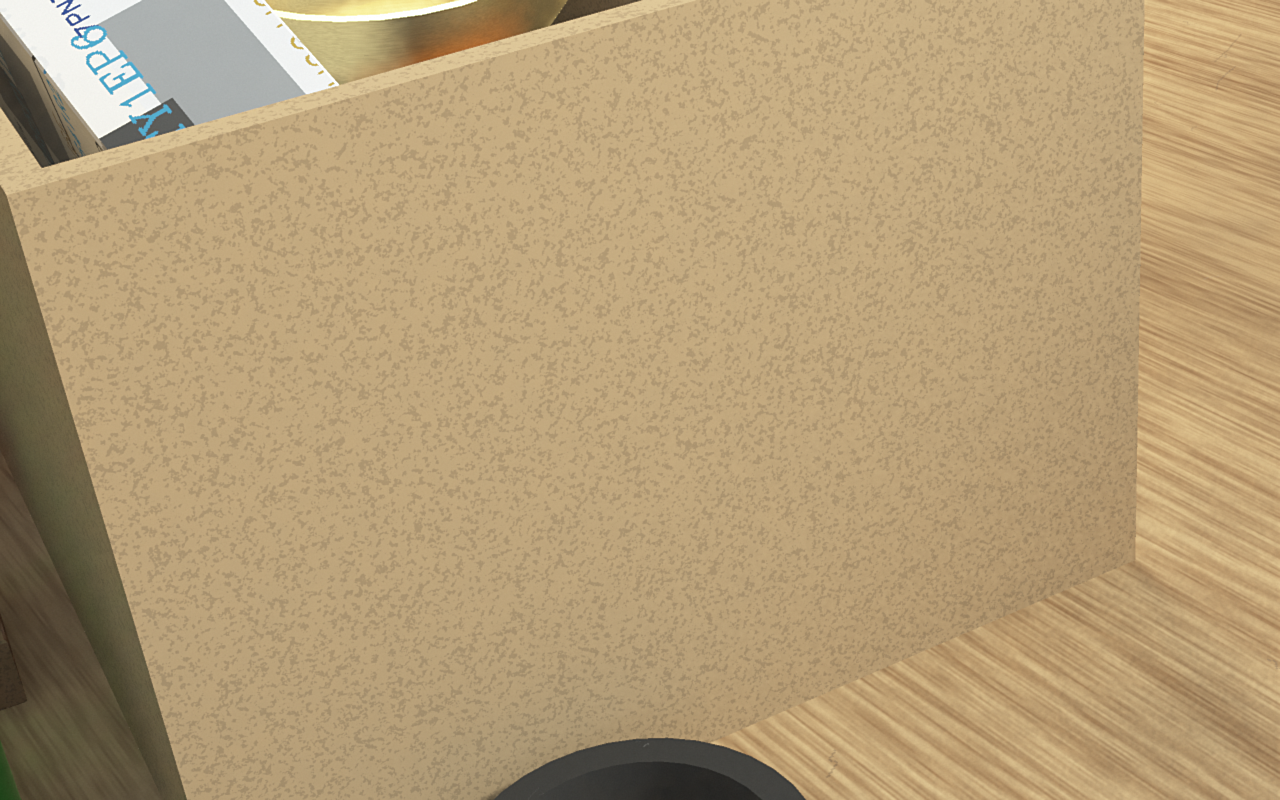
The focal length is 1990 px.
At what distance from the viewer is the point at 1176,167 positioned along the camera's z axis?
0.874m

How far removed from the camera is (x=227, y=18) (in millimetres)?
551

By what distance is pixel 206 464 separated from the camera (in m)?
0.466

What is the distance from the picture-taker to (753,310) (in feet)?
1.708

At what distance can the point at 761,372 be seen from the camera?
0.530m

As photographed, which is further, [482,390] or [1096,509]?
[1096,509]

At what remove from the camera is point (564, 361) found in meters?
0.500

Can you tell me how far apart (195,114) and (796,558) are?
206 mm

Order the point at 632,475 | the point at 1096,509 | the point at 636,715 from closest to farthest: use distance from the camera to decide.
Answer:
the point at 632,475
the point at 636,715
the point at 1096,509

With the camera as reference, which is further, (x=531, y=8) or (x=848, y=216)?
(x=531, y=8)

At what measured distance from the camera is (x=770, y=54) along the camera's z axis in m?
0.490

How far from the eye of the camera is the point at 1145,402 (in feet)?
2.333

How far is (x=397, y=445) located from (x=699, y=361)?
8.4 centimetres

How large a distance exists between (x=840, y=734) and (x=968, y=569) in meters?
0.065

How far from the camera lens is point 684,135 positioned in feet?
1.603

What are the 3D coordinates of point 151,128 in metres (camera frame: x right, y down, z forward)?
(-0.130, -0.072, 0.531)

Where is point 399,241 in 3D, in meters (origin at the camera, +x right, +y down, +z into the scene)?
(-0.056, -0.037, 0.465)

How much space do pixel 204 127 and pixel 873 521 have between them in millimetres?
231

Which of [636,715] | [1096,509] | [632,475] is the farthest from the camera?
[1096,509]

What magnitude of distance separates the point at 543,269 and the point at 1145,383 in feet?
1.034

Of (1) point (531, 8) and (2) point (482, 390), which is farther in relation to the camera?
(1) point (531, 8)

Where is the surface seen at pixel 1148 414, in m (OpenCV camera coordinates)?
(0.180, 0.005, 0.704)

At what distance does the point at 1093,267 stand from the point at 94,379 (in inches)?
11.16
